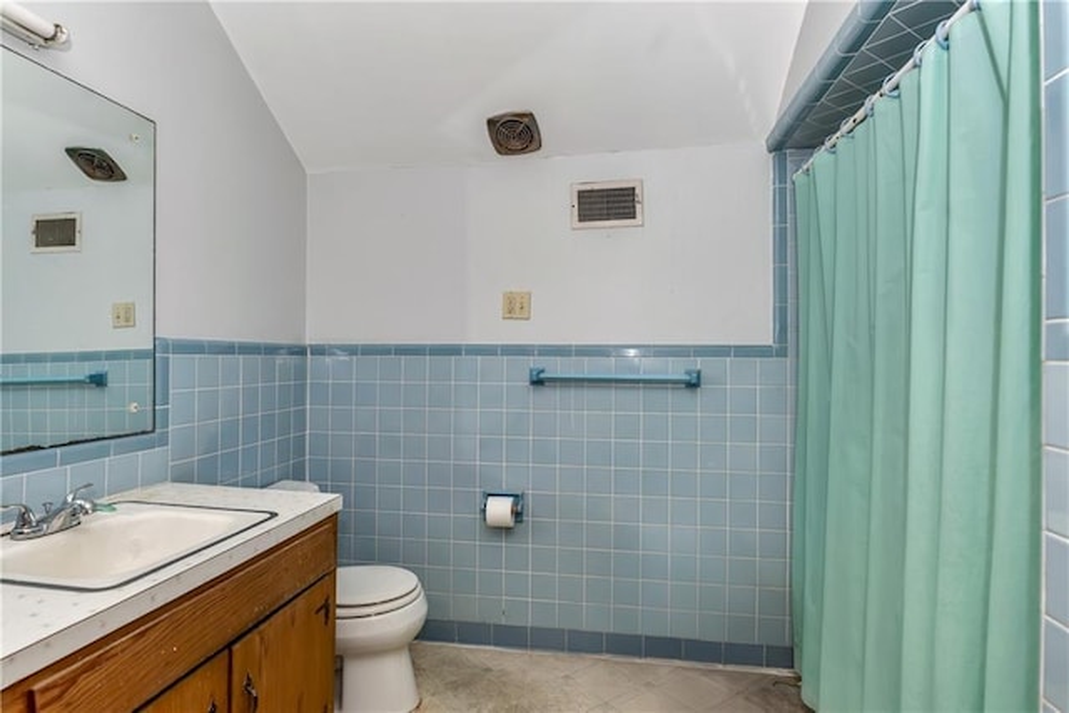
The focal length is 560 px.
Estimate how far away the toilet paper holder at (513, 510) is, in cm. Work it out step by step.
Endpoints: (481, 508), (524, 508)
True size ≈ 17.2 cm
Size in pixels = 524 - 481 = 43 px
Depth = focal length · true size / size in pixels = 560 · 17.2 / 43 = 224.0 cm
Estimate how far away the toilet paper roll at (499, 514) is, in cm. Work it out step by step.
Endpoints: (499, 495), (499, 528)
True size ≈ 12.7 cm
Size in pixels = 528 - 495 = 33 px
Depth = focal length · true size / size in pixels = 560 · 12.7 / 33 = 215.5 cm
